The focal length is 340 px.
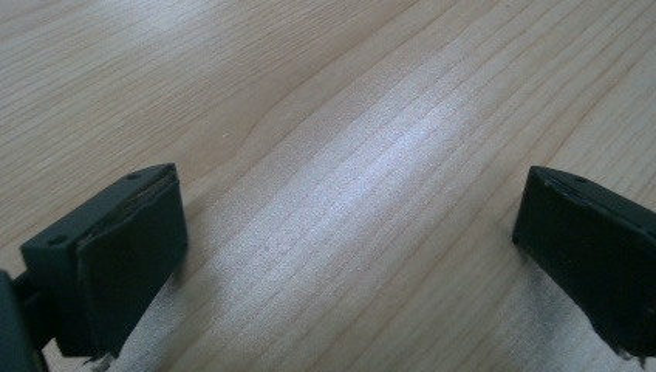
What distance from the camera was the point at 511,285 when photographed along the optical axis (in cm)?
9.3

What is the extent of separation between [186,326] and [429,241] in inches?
2.76

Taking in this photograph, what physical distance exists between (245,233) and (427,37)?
98mm

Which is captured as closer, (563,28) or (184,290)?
(184,290)

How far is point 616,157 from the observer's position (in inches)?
4.33

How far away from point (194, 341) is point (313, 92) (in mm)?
84

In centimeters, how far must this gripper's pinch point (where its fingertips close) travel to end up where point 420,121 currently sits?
3.2

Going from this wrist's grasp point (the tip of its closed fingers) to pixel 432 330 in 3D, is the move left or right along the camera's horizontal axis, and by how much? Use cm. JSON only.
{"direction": "right", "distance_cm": 1.8}

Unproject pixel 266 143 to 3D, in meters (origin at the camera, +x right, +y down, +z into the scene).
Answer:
(-0.020, -0.014, 0.108)

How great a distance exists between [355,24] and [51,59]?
0.11 metres

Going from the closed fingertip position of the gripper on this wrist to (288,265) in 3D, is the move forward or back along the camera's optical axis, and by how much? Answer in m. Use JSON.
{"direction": "back", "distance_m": 0.018}

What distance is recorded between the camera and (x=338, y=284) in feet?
0.30

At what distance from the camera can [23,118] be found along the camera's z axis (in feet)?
0.36

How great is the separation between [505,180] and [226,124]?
3.59 inches

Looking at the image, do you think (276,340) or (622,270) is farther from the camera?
(276,340)

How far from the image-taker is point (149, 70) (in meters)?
0.12

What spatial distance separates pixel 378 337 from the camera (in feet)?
0.29

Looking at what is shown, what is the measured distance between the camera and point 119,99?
0.11 m

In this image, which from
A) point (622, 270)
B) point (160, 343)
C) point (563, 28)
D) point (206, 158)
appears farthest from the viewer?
point (563, 28)

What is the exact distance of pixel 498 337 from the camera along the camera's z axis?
88 mm

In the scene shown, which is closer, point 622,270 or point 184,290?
point 622,270

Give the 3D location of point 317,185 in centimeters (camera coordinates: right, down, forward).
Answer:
(-0.3, 0.0, 10.3)

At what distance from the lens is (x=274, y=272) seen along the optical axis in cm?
9.3

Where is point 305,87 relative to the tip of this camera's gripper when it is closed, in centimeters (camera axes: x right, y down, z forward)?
(-1.8, -3.6, 0.5)

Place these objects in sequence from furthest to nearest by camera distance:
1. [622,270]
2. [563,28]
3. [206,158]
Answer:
[563,28], [206,158], [622,270]

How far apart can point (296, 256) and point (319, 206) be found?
1.6 centimetres

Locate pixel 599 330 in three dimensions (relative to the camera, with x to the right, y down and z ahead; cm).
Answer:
(5.4, 2.9, 6.6)
